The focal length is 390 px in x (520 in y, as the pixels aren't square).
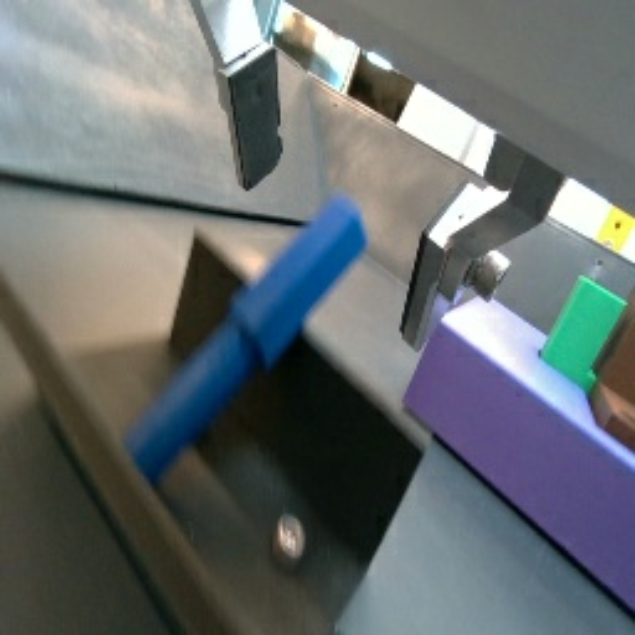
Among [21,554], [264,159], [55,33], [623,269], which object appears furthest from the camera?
[623,269]

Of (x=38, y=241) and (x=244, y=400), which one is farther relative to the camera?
(x=38, y=241)

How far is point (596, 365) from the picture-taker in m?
0.292

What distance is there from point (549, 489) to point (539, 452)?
1.6cm

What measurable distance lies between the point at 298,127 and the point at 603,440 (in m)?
0.478

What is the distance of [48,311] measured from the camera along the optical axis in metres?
0.172

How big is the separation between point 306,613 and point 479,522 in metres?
0.130

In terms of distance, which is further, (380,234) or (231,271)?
(380,234)

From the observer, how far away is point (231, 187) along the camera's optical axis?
1.356 feet

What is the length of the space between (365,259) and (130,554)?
49.0 centimetres

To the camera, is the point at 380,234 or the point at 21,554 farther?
the point at 380,234

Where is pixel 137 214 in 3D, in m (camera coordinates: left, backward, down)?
(0.135, -0.301, -0.060)

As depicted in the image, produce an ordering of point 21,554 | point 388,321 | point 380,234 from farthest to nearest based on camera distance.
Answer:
point 380,234
point 388,321
point 21,554

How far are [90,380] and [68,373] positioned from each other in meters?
0.053

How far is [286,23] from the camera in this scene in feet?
9.601

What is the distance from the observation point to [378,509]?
137mm

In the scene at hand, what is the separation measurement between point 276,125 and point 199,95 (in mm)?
283

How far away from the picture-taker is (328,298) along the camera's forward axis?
1.187 feet

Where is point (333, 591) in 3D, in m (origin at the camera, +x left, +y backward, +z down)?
(-0.007, -0.125, 0.067)

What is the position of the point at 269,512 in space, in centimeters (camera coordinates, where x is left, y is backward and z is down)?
(1.5, -13.7, 5.2)

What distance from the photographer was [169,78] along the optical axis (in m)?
0.368

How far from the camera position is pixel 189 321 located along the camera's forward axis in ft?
0.589

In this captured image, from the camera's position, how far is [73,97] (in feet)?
0.922
